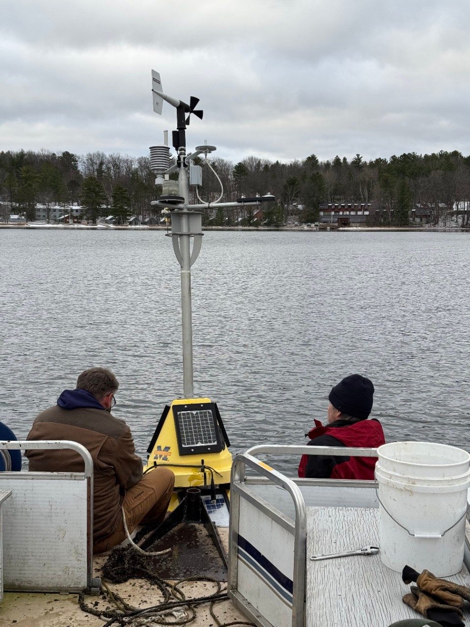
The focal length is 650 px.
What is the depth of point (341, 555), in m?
2.68
